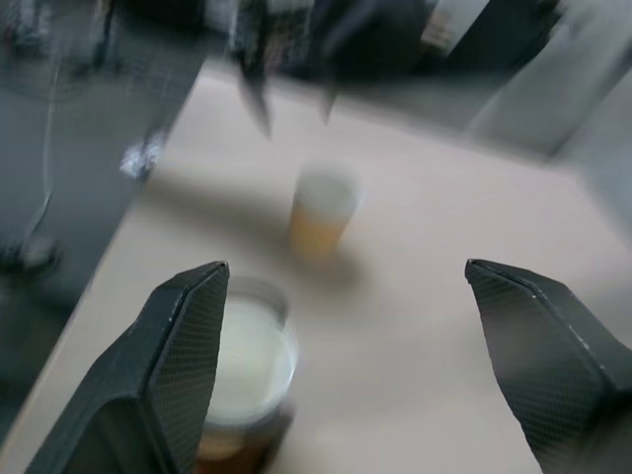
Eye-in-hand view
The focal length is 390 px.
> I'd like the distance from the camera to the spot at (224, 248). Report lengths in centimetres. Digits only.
39.4
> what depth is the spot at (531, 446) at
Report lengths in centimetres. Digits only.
7.5
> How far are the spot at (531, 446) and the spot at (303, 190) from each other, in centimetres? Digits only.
33.5
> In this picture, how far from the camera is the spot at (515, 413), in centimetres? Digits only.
8.0
